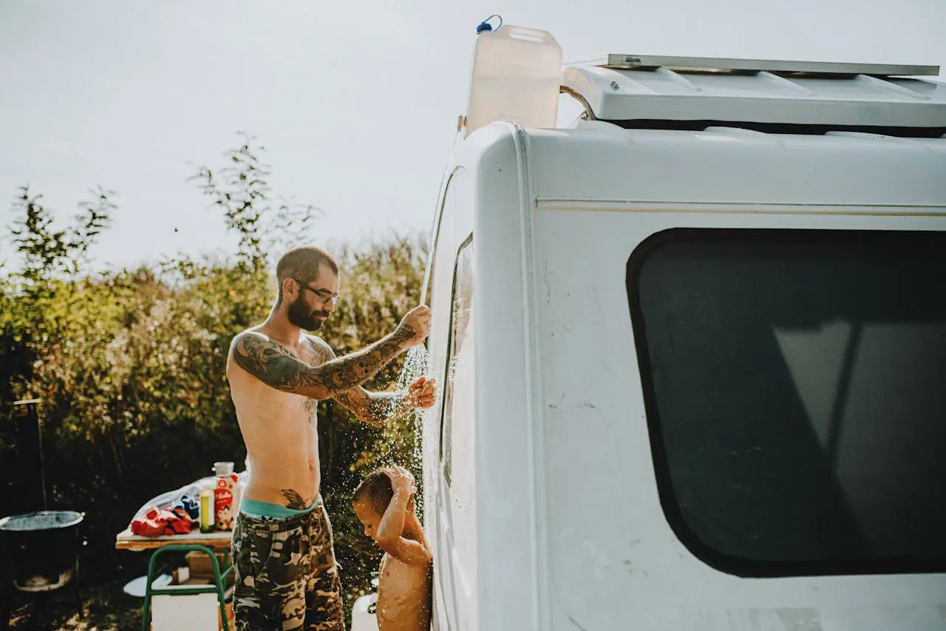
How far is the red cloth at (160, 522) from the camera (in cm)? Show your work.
Opposite edges: (130, 526), (191, 519)
Real size ≈ 38.1 cm
Apparent size = sqrt((191 - 130)^2 + (526 - 519)^2) = 61 px
Focal length ≈ 680 px
Distance = focal length * real size / apparent size = 680 * 38.1 / 61 = 424.7 cm
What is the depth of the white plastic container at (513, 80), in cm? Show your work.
Opposite edges: (514, 25), (515, 124)
Real size ≈ 29.4 cm
Apparent size = sqrt((515 - 514)^2 + (124 - 25)^2) = 99 px
Distance = focal length * real size / apparent size = 680 * 29.4 / 99 = 201.9 cm
